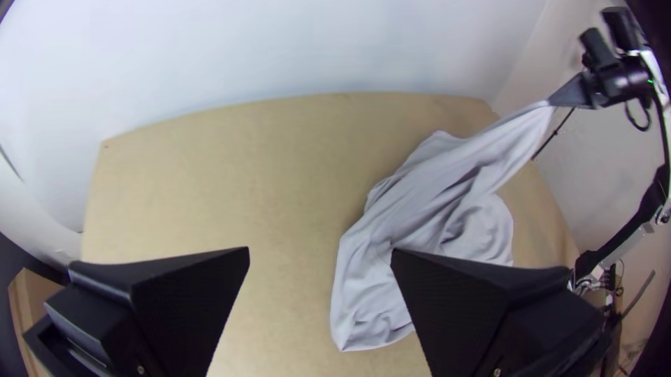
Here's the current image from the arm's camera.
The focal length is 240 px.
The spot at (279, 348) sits 10 inches from the camera.
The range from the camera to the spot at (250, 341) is 10 inches.
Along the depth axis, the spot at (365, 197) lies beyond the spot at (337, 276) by 3 inches.
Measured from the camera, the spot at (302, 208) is 15 inches away.
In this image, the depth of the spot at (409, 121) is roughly 22 inches.
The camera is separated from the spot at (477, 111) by 26 inches.
